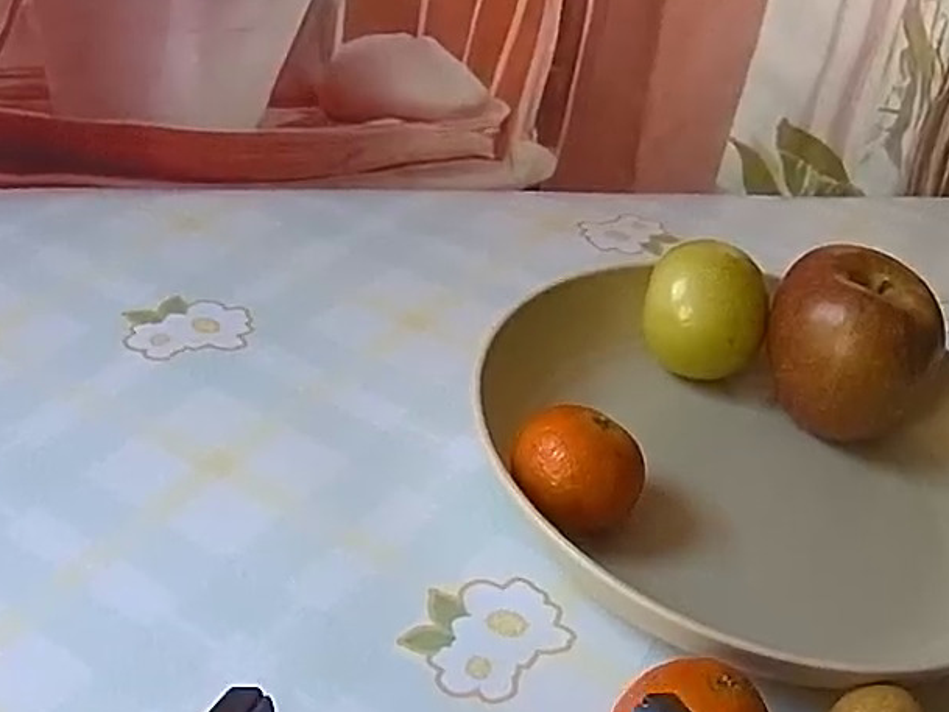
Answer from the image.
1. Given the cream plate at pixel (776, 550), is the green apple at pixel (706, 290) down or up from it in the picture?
up
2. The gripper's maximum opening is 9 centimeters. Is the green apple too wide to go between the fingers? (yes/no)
no
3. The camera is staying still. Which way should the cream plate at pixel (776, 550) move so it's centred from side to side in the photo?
left
